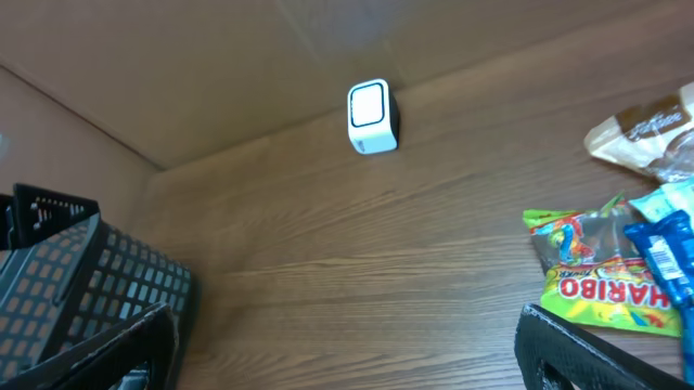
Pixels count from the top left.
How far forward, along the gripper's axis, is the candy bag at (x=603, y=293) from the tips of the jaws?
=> roughly 25.0 centimetres
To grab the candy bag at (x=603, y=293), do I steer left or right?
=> right
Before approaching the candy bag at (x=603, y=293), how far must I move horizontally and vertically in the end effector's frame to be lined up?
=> 30.0 centimetres to the right, then 20.2 centimetres down
